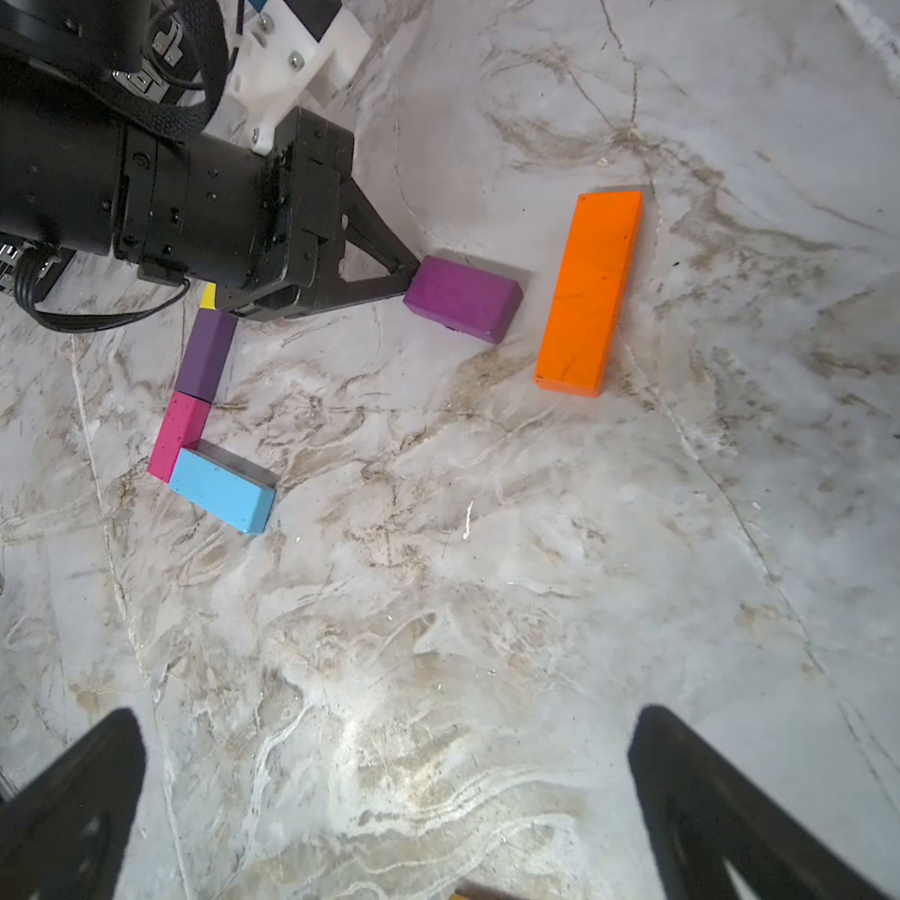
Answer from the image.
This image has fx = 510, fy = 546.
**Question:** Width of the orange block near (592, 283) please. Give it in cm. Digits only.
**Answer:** 3.0

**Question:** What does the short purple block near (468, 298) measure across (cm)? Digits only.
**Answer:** 3.2

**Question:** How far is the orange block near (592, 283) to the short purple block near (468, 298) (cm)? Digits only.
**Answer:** 6.1

